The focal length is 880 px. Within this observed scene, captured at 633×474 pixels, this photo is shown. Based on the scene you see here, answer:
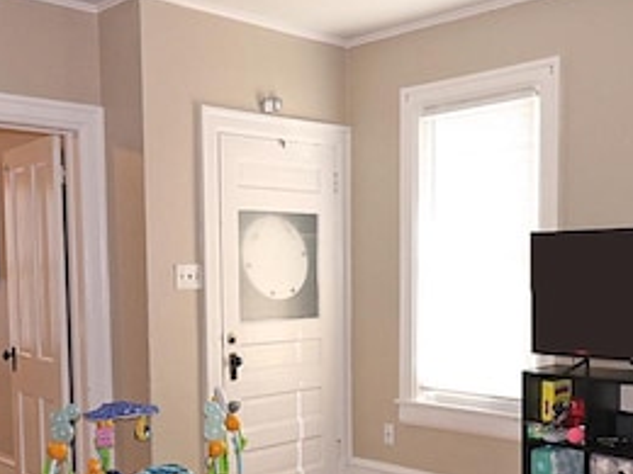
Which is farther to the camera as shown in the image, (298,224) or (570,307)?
(298,224)

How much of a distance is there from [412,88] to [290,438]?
6.74ft

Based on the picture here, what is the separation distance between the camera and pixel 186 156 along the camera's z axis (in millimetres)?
4491

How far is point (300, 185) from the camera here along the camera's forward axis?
16.4 ft

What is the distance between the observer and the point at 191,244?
4494 millimetres

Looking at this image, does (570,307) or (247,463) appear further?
(247,463)

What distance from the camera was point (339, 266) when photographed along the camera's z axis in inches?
204

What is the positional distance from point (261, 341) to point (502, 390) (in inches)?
51.5

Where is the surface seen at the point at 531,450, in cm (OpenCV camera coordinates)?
(97, 96, 388)

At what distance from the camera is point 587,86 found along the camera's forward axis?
4.19 meters

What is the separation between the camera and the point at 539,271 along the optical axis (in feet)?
13.2

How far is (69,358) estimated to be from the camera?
15.0ft

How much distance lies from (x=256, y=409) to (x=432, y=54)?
213cm

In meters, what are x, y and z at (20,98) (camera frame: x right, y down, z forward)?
(-1.40, -0.65, 4.30)

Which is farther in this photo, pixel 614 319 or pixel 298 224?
pixel 298 224

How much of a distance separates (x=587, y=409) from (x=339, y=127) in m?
2.24

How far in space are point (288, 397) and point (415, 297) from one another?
903 mm

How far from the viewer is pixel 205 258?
452 centimetres

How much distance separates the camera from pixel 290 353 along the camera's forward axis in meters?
4.91

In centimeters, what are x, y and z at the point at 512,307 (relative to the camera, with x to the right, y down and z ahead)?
(100, 36, 447)

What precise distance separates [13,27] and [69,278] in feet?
4.06
